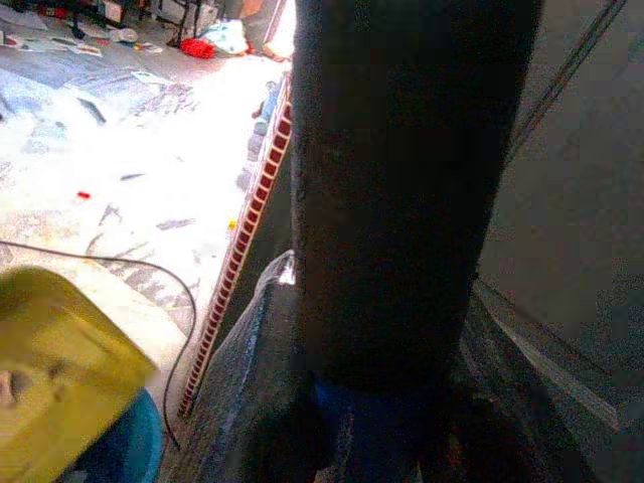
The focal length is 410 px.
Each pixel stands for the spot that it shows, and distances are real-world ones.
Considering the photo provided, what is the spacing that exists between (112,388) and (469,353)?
2.072 ft

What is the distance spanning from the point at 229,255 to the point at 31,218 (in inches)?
31.79

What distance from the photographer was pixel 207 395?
0.203ft

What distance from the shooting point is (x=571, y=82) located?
1.097 feet

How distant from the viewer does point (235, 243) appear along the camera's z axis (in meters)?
0.546

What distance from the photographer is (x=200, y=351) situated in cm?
69.7

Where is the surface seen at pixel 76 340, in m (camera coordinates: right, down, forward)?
(-0.341, 0.144, 0.568)

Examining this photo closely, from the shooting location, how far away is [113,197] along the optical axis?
4.099 ft

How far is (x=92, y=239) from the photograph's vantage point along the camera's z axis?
108.6 cm

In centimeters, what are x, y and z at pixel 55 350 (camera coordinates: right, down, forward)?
(-35.9, 15.3, 55.1)

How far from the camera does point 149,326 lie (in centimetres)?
94.4

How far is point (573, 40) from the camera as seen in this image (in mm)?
324

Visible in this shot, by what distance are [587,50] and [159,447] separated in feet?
2.170

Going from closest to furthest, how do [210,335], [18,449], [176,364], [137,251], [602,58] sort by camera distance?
[602,58] < [18,449] < [210,335] < [176,364] < [137,251]

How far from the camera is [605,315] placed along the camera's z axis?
37.2 cm

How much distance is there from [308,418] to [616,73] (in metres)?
0.380

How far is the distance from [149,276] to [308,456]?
109.8 centimetres

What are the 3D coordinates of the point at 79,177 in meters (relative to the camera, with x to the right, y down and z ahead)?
(-0.749, -0.185, 1.263)

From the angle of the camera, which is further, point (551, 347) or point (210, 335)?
point (210, 335)

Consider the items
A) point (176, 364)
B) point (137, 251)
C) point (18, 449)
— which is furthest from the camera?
point (137, 251)

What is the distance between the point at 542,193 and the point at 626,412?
22.3 cm

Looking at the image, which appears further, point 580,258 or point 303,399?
point 580,258

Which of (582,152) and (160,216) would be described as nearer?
(582,152)
